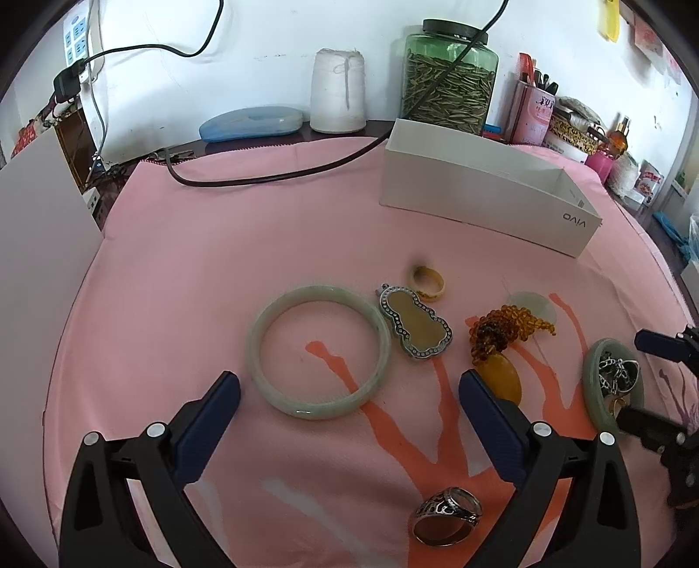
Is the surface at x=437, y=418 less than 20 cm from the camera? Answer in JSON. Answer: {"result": true}
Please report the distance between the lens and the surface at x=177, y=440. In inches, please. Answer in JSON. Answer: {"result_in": 2.4}
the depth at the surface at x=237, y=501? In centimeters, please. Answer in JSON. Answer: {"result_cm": 8.0}
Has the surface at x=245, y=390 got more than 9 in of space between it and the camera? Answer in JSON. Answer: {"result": false}
